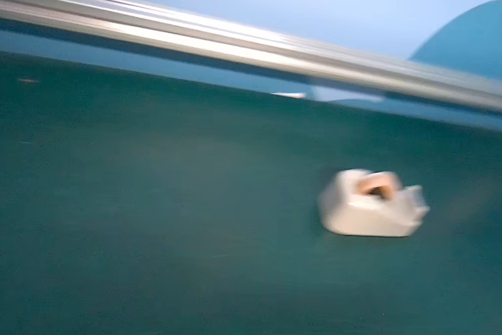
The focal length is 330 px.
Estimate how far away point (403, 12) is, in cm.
45.9
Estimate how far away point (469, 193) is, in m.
0.485
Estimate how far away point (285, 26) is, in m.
0.455
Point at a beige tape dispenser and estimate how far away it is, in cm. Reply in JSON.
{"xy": [371, 206], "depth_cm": 35.7}
